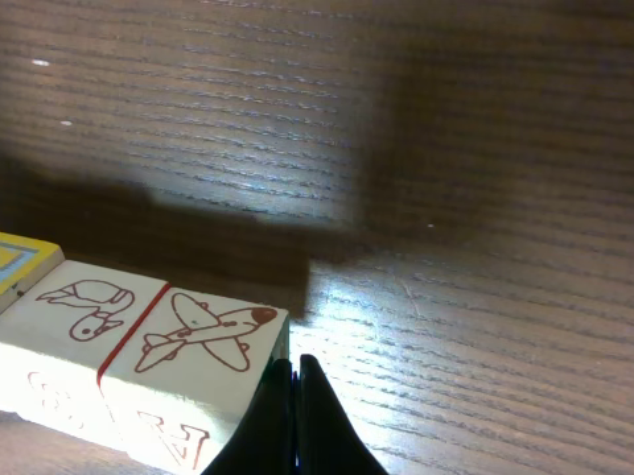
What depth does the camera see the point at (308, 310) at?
Approx. 12.4 cm.
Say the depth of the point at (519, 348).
Approx. 11.8 cm.
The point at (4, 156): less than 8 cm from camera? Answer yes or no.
No.
